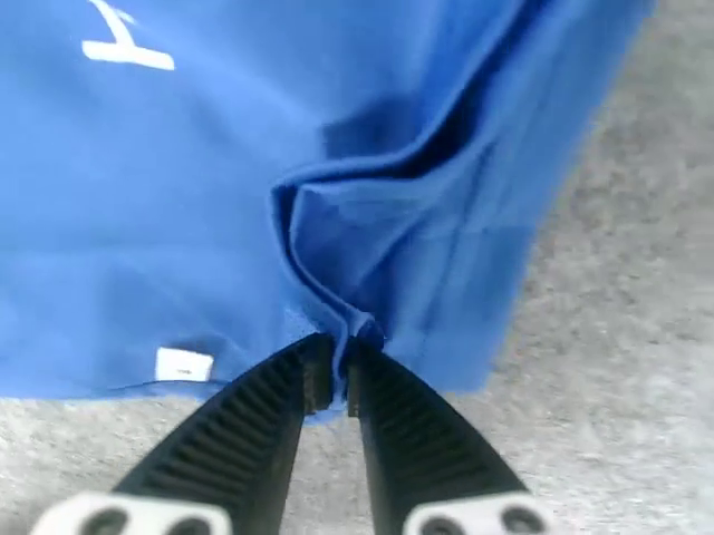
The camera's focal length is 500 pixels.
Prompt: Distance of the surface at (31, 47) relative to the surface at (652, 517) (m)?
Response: 0.257 m

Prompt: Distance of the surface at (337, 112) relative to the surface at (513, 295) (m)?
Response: 0.071 m

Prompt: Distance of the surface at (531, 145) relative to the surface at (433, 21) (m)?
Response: 0.034 m

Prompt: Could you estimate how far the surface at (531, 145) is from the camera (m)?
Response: 0.113 m

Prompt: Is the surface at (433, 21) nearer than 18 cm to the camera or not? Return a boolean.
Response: True

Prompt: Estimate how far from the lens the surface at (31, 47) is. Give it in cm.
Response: 11.4 cm

